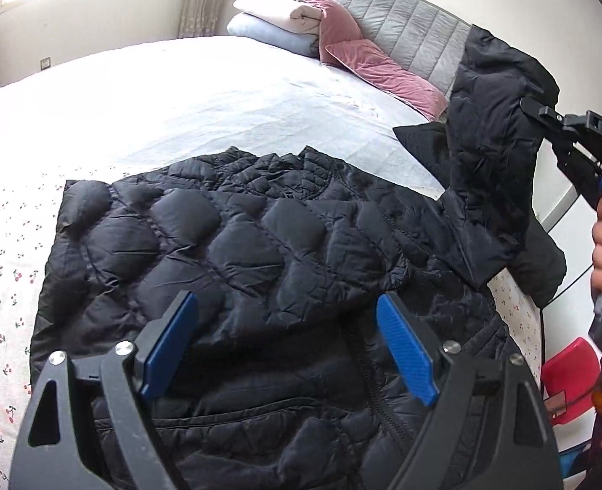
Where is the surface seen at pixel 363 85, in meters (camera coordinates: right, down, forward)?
(0.323, -0.782, 1.083)

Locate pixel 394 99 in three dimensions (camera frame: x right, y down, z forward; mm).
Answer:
(481, -715, 1086)

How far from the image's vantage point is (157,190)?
0.826 feet

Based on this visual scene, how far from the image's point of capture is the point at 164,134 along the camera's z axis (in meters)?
0.389

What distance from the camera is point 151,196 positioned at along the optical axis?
9.36 inches

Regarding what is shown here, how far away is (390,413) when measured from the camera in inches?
8.07

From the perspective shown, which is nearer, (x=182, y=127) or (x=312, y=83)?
(x=182, y=127)

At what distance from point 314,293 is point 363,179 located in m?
0.287

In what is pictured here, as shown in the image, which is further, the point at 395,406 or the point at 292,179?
the point at 292,179

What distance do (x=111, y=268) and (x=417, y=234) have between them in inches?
16.22

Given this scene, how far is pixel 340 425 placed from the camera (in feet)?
0.597

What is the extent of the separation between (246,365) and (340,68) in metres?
1.492

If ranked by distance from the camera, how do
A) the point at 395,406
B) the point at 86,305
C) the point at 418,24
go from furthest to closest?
the point at 418,24, the point at 395,406, the point at 86,305

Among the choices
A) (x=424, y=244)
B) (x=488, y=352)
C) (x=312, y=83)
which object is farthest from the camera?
(x=312, y=83)

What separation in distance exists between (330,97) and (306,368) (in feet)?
2.778

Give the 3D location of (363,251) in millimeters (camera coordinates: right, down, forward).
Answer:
(72, 8, 293)

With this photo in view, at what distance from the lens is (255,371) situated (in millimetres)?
191

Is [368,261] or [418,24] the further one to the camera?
[418,24]

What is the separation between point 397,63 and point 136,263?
70.95 inches

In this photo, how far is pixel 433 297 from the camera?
308 mm

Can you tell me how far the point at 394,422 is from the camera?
19.7 centimetres

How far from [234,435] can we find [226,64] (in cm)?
101.7

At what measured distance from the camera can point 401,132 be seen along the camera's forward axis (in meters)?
0.668
